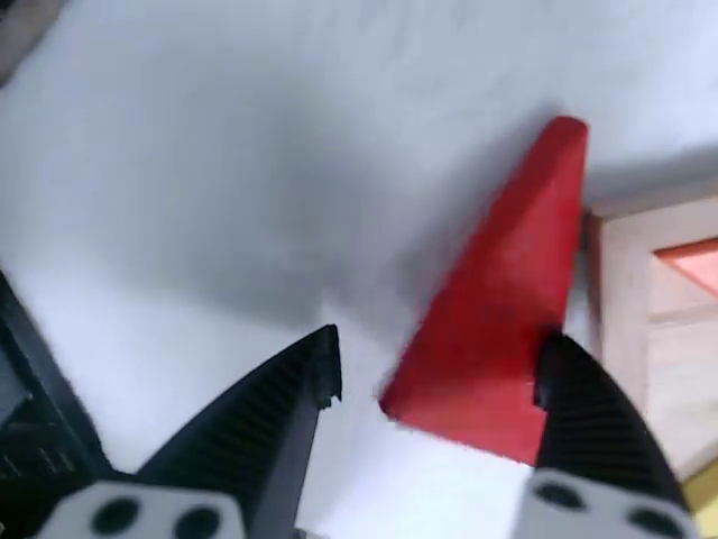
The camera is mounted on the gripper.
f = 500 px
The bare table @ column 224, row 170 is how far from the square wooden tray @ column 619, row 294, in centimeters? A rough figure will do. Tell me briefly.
Around 9 cm.
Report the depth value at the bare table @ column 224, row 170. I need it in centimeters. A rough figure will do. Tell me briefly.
About 10 cm.
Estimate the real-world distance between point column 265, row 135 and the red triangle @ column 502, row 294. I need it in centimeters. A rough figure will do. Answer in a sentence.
The distance is about 6 cm.
